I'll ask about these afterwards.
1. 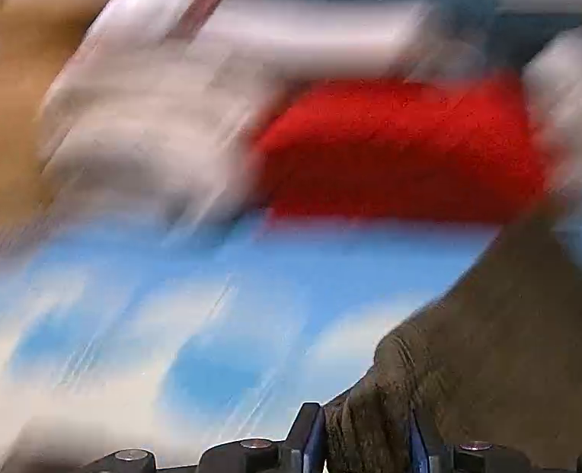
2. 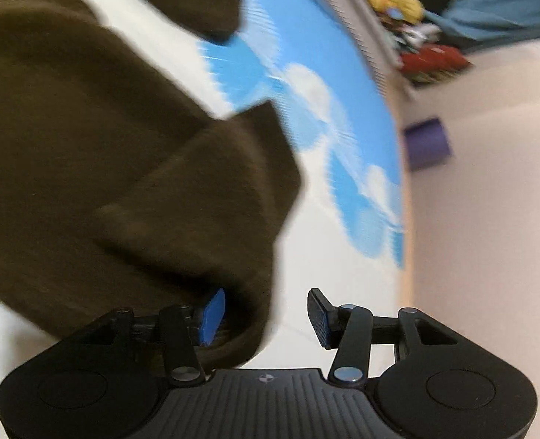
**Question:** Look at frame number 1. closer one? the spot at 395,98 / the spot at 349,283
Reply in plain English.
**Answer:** The spot at 349,283, by the look of it.

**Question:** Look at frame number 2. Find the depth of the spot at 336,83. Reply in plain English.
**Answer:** 56.6 centimetres, roughly.

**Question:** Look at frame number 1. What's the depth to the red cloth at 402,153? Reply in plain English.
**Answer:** 96.6 centimetres or so.

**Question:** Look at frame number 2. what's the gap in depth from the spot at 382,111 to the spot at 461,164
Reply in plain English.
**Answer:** Close to 16.9 centimetres.

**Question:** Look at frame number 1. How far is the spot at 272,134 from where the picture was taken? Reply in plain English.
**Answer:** Depth: 106.7 centimetres.

